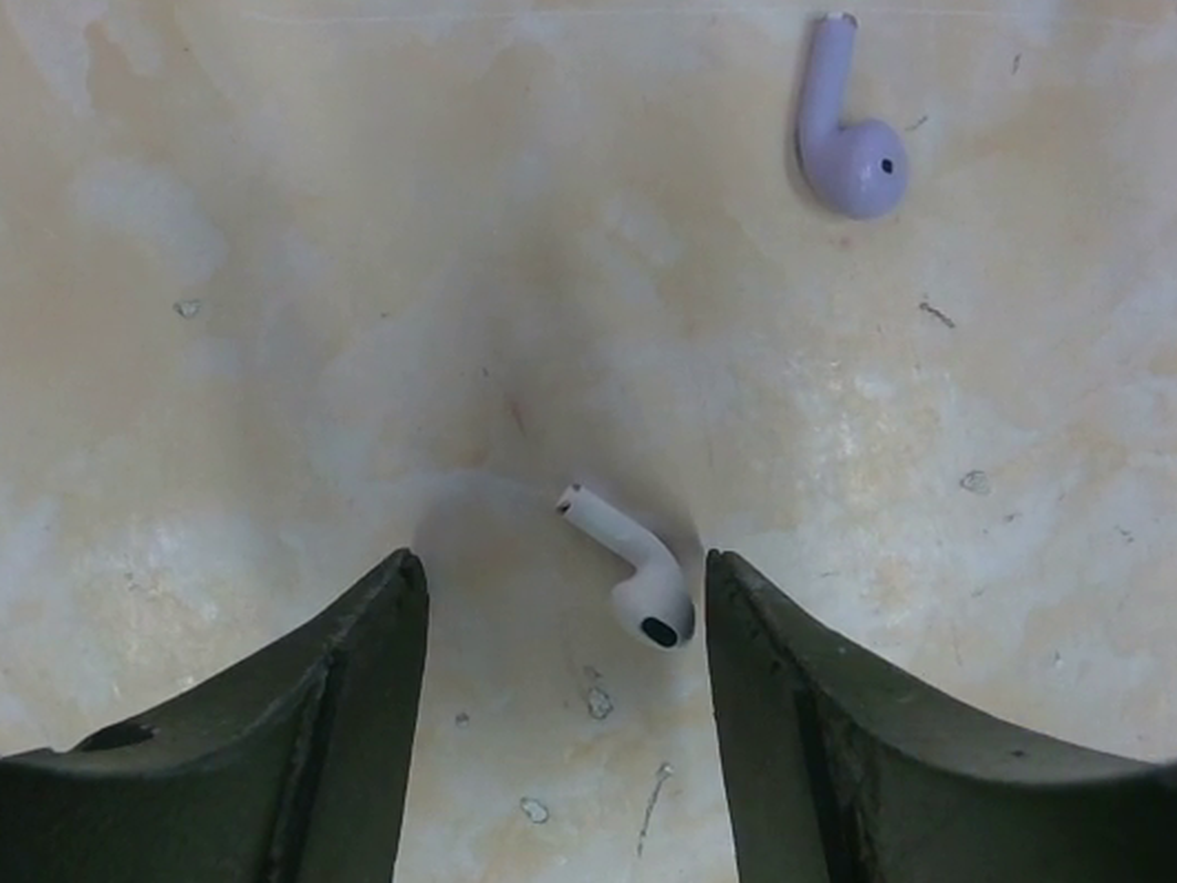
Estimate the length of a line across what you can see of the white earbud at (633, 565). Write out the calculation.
Physical size ≈ 2.9 cm
Edge pixels: (597, 497), (676, 645)
Size in the image = √((676 - 597)² + (645 - 497)²) = 168 px
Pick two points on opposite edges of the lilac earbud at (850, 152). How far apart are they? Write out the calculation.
Physical size ≈ 3.0 cm
Edge pixels: (811, 47), (875, 217)
Size in the image = √((875 - 811)² + (217 - 47)²) = 182 px
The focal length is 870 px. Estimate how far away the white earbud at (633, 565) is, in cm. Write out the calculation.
Distance = focal length × physical size / size in the image = 870 × 2.9 / 168 = 15.0 cm
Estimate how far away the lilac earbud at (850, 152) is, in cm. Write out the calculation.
Distance = focal length × physical size / size in the image = 870 × 3.0 / 182 = 14.3 cm
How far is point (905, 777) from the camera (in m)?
0.061
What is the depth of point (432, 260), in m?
0.146
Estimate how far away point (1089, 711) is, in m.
0.164
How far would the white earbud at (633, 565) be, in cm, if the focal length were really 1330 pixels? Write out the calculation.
Distance = focal length × physical size / size in the image = 1330 × 2.9 / 168 = 23.0 cm
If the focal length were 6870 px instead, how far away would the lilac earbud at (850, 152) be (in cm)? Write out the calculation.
Distance = focal length × physical size / size in the image = 6870 × 3.0 / 182 = 113.2 cm
